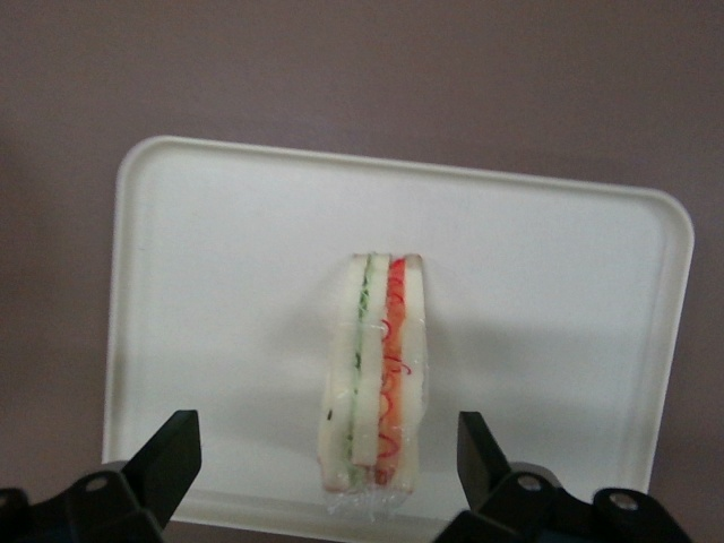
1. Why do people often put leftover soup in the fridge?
Keeping it cold slows the growth of bacteria, so it stays safe to eat for longer.
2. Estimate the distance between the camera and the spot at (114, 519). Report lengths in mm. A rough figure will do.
About 88 mm
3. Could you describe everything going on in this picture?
A sandwich in clear wrapping, with green and orange-red fillings between slices of white bread, sits on a pale rectangular tray. The tray rests on a plain brownish surface, and two black gripper fingers reach in from the bottom corners.
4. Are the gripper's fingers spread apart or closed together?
The gripper is open, with its two fingers spread well apart.
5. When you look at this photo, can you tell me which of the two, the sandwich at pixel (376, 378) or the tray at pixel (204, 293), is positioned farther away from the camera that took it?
The tray
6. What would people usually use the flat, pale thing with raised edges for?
Carrying or serving food
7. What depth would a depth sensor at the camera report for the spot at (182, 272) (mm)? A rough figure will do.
About 302 mm
